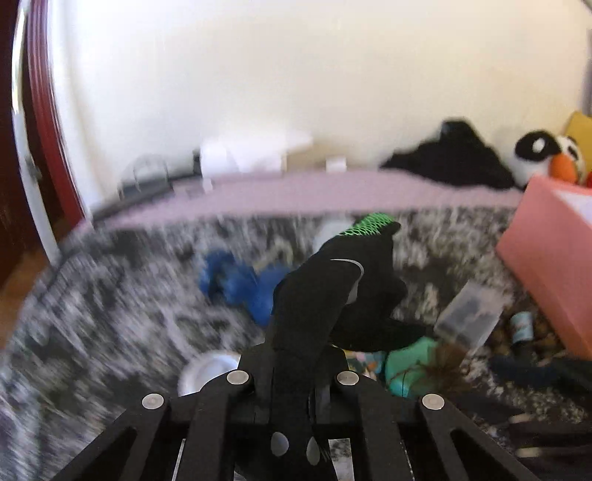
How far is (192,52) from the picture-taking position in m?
0.372

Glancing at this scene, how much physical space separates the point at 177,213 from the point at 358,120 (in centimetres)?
41.6

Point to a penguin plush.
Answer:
(547, 155)

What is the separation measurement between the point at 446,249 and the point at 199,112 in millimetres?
517

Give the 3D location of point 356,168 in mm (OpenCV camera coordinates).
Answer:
(135, -165, 521)

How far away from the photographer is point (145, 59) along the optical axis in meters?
0.357

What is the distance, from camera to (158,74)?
38.6 cm

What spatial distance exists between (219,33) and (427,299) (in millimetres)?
565

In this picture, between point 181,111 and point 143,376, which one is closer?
point 143,376

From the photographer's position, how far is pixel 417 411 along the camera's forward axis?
0.061 m

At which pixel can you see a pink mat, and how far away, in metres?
(296,192), 0.424 metres

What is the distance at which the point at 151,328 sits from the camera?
0.688 ft

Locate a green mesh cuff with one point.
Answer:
(371, 225)

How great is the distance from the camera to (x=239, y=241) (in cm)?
31.6

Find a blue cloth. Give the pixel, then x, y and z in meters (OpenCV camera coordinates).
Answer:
(241,284), at (-0.045, 0.033, 0.214)

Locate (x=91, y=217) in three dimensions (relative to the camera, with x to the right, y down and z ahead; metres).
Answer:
(-0.346, -0.049, 0.337)

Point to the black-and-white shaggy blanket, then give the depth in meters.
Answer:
[111, 315], 0.215 meters

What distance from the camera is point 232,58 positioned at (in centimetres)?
39.5

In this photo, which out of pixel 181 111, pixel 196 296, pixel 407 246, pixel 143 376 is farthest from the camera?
pixel 181 111

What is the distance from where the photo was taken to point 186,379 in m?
0.165

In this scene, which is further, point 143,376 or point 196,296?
point 196,296

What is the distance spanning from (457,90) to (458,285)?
1.692 feet
